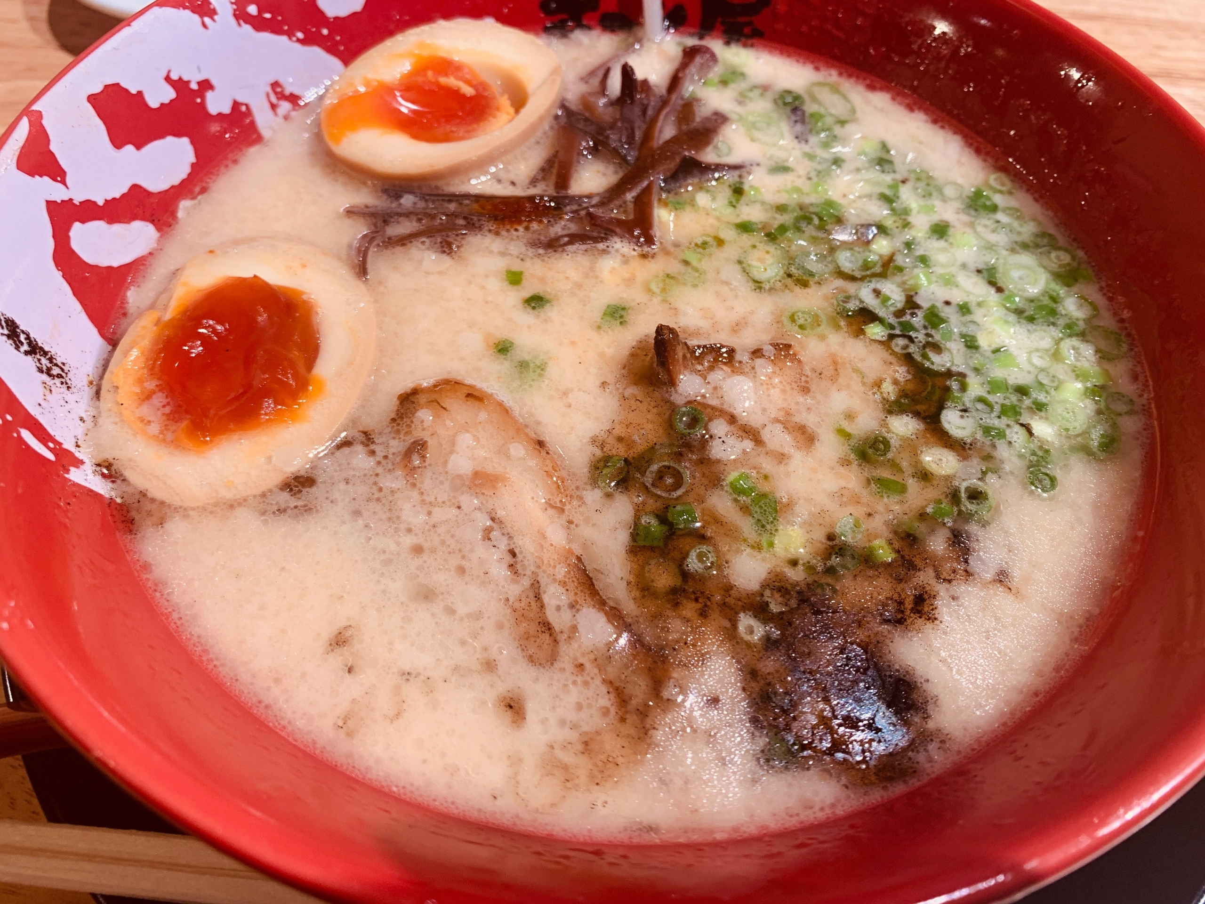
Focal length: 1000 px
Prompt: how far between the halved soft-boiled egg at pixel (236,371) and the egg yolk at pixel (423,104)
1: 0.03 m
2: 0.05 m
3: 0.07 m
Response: 3: 0.07 m

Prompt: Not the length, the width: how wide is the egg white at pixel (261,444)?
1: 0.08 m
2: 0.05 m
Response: 2: 0.05 m

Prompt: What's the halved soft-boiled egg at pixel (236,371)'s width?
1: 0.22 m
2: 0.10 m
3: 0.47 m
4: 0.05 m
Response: 4: 0.05 m

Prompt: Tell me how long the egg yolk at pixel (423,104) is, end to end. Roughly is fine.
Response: 0.04 m.

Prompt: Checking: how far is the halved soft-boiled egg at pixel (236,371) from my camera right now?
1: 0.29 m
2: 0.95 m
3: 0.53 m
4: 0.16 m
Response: 4: 0.16 m

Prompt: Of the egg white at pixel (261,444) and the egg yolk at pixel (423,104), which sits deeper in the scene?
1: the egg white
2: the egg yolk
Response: 2: the egg yolk

